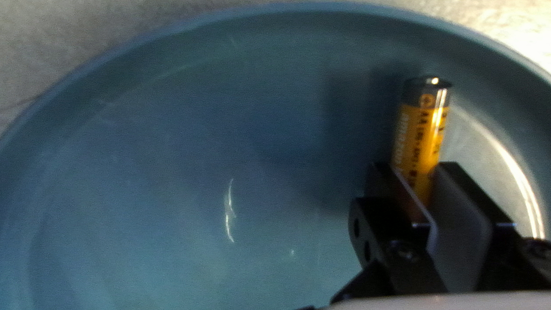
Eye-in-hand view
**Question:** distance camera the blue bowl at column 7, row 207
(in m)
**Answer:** 0.160

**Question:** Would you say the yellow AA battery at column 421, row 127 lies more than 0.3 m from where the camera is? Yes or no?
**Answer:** no

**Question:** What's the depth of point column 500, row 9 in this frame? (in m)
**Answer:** 0.153

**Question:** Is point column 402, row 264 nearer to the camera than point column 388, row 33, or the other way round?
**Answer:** point column 402, row 264

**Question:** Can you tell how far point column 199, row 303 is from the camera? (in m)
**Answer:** 0.190

